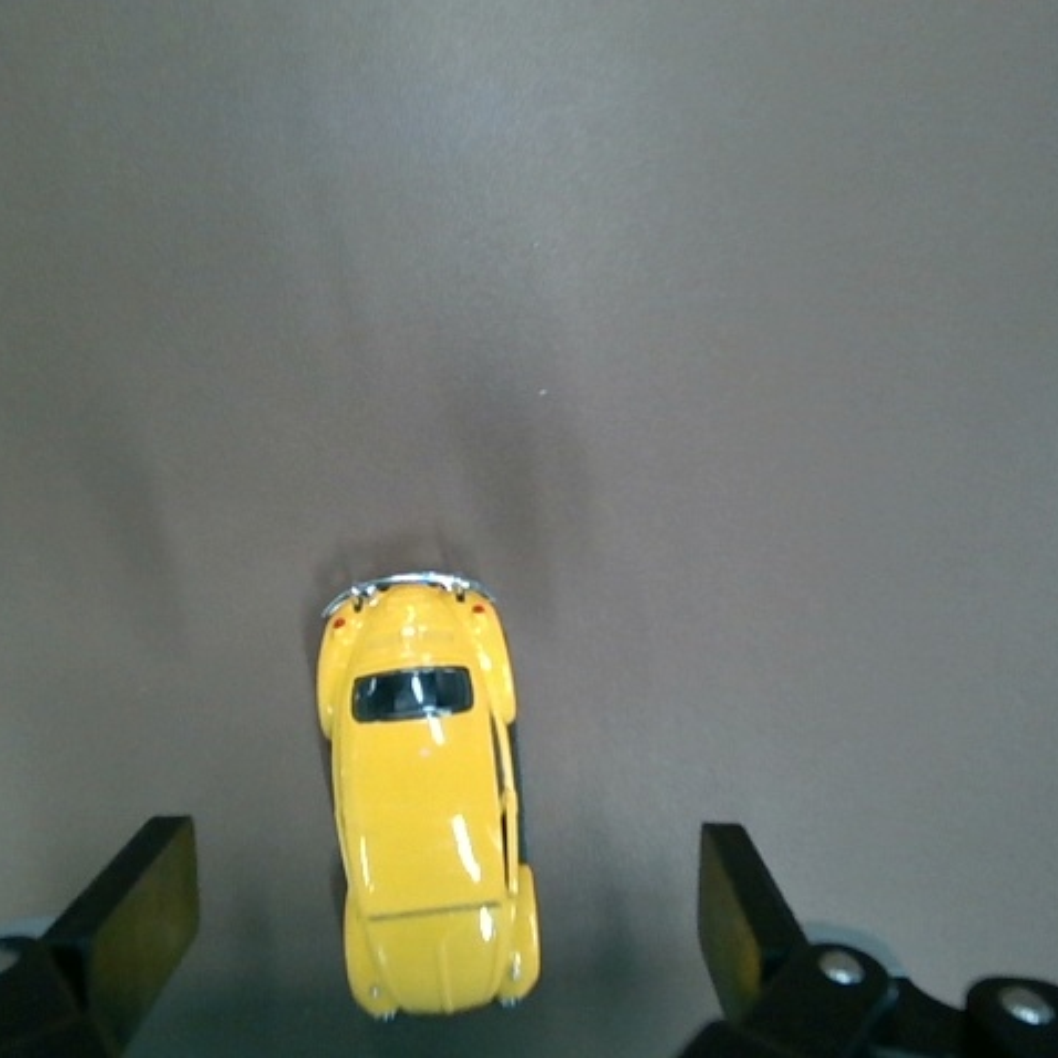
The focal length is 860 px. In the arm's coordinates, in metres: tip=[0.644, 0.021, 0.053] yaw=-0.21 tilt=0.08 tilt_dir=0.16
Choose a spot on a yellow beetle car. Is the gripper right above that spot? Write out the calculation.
Yellow beetle car: pixel (415, 693)
Going straight down, the gripper lands at: (453, 784)
Error right in the picture ≈ -0.008 m
Error up in the picture ≈ 0.021 m
Picture right, in the arm's axes = (cos(yaw), sin(yaw)) = (cos(-0.21), sin(-0.21)) = (0.978, -0.208)
Picture up, in the arm's axes = (-sin(yaw), cos(yaw)) = (0.208, 0.978)
Move = error right × picture right + error up × picture up = -0.008 × (0.978, -0.208) + 0.021 × (0.208, 0.978) = (-0.003, 0.022) m
Goal = tip + move = (0.644, 0.021) + (-0.003, 0.022) = (0.641, 0.043) m
Distance to move = √((-0.003)² + 0.022²) = 0.022 m
Lined up (within 0.02 m)? 0.022 ≥ 0.02, so no
